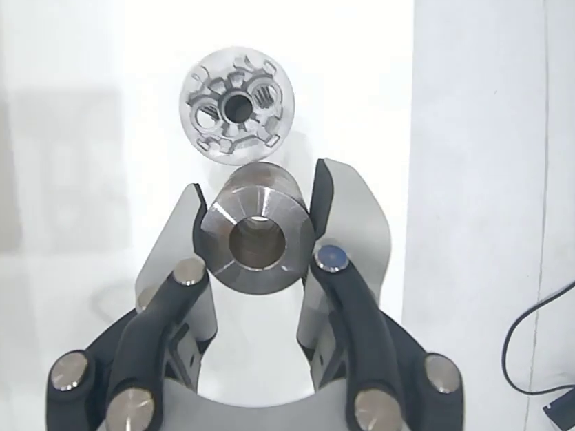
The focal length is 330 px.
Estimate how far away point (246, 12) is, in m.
0.22
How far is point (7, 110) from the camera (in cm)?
23.3
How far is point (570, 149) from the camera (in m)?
0.71
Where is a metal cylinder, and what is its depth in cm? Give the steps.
Position in the image: (256, 228)
Endpoints: (204, 248), (306, 211)
Apparent span = sqrt((306 - 204)^2 + (248 - 211)^2) = 109 px
Physical span: about 3.5 cm
Depth = focal length * physical span / apparent span = 330 * 3.5 / 109 = 10.6 cm
